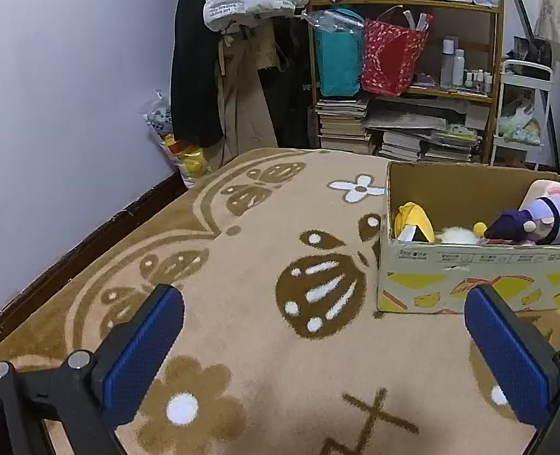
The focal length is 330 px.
- Which is more close to camera, the carpet @ (243, 271) or the shelf @ (448, 94)? Tell me briefly.
- The carpet, by the look of it.
- Let me check the distance from pixel (442, 259) to the carpet @ (243, 271). Answer in a sentence.
- I get 24.5 cm.
- Need to know if the purple-haired plush doll @ (541, 223) is further from the camera than pixel (327, 98). Reply YES or NO.
- NO.
- Tell me if pixel (363, 436) is nearer to the camera than 11 cm. Reply YES or NO.
- NO.
- Give me the depth of pixel (442, 259). Tell me briefly.
- Depth: 27.8 cm.
